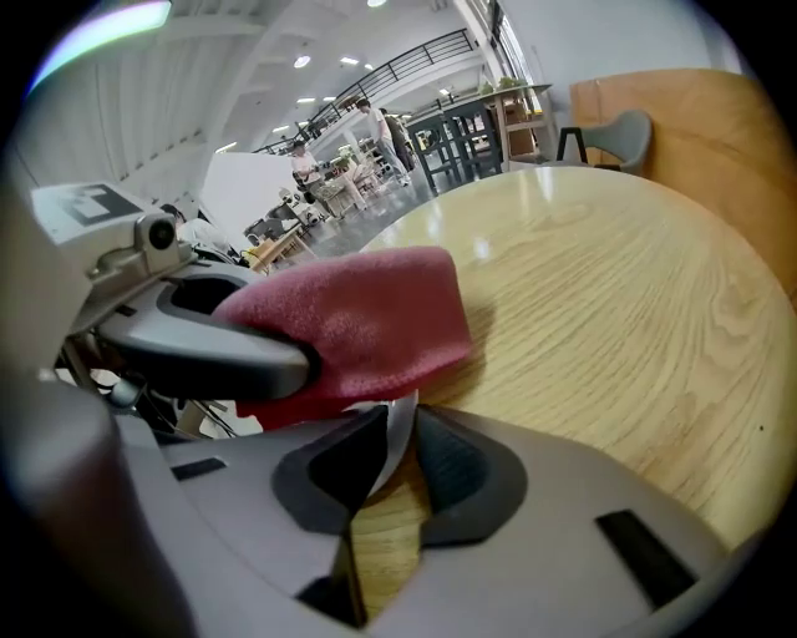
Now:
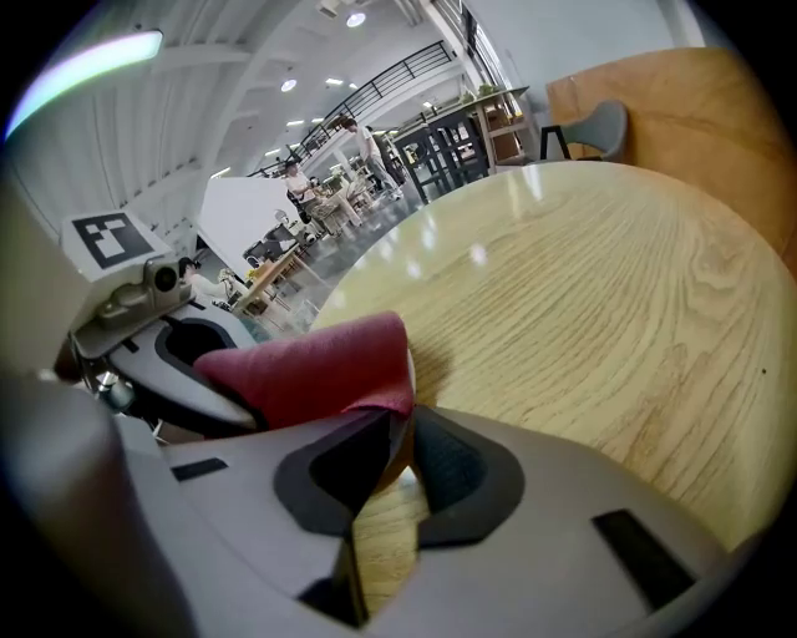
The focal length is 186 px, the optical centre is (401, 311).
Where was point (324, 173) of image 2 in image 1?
[332, 154]
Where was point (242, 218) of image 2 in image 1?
[245, 195]
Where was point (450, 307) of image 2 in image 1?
hidden
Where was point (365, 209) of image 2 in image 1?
[371, 193]
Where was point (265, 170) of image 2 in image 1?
[272, 146]
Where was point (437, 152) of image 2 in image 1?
[450, 141]
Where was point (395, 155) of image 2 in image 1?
[406, 140]
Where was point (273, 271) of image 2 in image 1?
[273, 250]
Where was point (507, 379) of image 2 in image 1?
[515, 412]
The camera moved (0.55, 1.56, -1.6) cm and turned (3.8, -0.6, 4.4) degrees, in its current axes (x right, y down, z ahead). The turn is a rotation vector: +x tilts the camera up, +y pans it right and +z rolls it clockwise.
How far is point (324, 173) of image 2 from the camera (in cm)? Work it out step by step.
Match in image 1: (332, 154)
Lens distortion: too large to triangulate
Depth by eye ≈ 362.4 cm
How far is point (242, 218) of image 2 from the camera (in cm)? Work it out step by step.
Match in image 1: (245, 195)
Lens distortion: too large to triangulate
Depth by eye ≈ 331.1 cm
